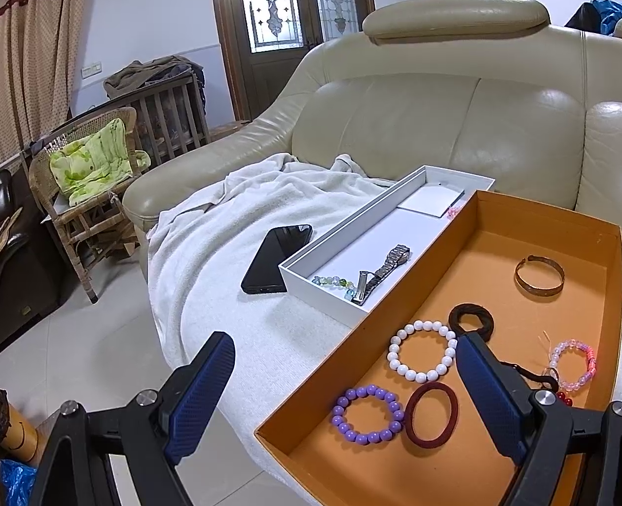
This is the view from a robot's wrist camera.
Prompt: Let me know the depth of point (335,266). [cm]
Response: The depth is 37.0 centimetres.

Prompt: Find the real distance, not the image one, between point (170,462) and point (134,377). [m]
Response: 0.990 metres

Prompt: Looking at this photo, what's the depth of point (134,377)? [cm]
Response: 80.4 centimetres or so.

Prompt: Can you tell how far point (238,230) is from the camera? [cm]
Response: About 49.3 centimetres.

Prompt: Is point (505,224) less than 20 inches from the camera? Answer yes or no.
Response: yes

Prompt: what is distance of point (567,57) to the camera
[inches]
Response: 13.9 inches, roughly.

